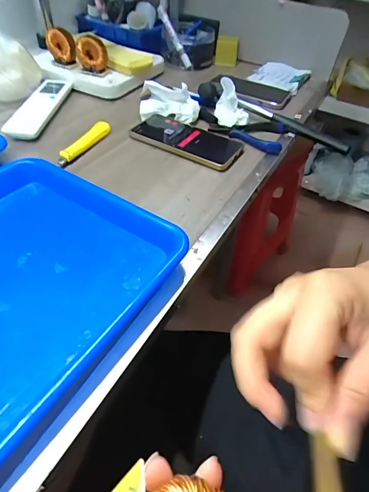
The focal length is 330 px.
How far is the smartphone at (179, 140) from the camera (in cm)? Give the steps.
Edges: (135, 125), (237, 158)
Physical span across the view: about 16.6 cm
Span in pixels = sqrt((237 - 135)^2 + (158 - 125)^2) = 107 px
Distance from the camera = focal length * physical span / span in pixels = 330 * 16.6 / 107 = 51.2 cm
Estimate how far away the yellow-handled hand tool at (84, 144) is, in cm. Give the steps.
Edges: (58, 164), (108, 123)
Physical span across the view: about 9.4 cm
Span in pixels = sqrt((108 - 58)^2 + (164 - 123)^2) = 65 px
Distance from the camera = focal length * physical span / span in pixels = 330 * 9.4 / 65 = 47.7 cm
